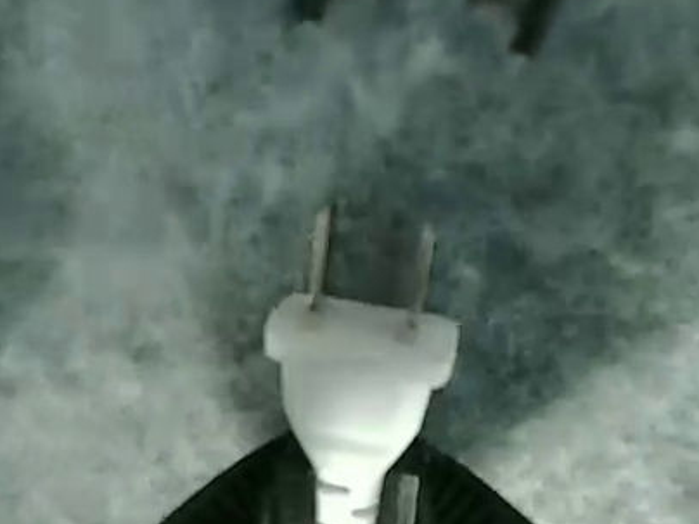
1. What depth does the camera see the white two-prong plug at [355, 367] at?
The camera is separated from the white two-prong plug at [355, 367] by 94 millimetres.
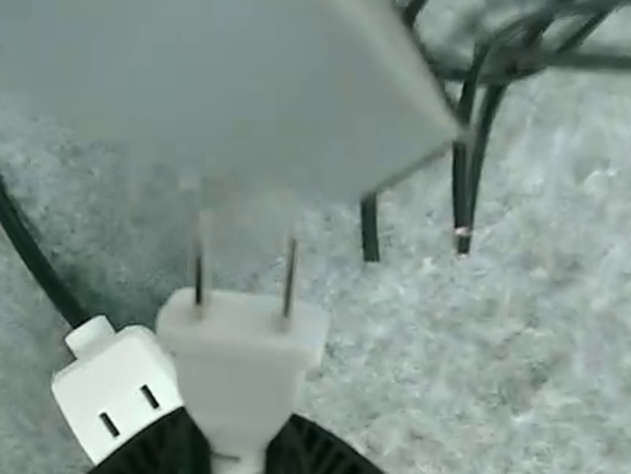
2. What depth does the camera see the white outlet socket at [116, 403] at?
The camera is separated from the white outlet socket at [116, 403] by 168 millimetres.
